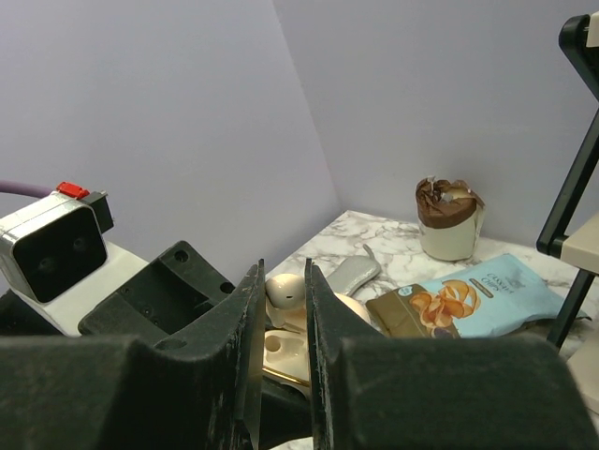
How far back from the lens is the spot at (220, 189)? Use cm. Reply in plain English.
The spot at (220, 189) appears at a camera distance of 83.0cm.
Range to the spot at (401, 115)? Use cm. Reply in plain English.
The picture puts the spot at (401, 115) at a depth of 76.3cm.
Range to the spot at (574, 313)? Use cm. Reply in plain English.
In this image, the depth of the spot at (574, 313) is roughly 47.7cm.
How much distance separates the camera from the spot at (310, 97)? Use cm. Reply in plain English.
Measured from the camera, the spot at (310, 97) is 92.6cm away.
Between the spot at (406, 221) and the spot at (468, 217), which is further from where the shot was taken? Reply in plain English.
Between the spot at (468, 217) and the spot at (406, 221), the object deeper in the scene is the spot at (406, 221).
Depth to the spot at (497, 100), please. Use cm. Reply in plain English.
The camera depth at the spot at (497, 100) is 61.2cm.
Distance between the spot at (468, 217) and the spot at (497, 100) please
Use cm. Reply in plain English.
Going straight from the spot at (468, 217) to the spot at (497, 100) covers 20.8cm.
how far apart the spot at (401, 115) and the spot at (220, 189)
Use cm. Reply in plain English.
Taking depth into account, the spot at (401, 115) and the spot at (220, 189) are 42.4cm apart.
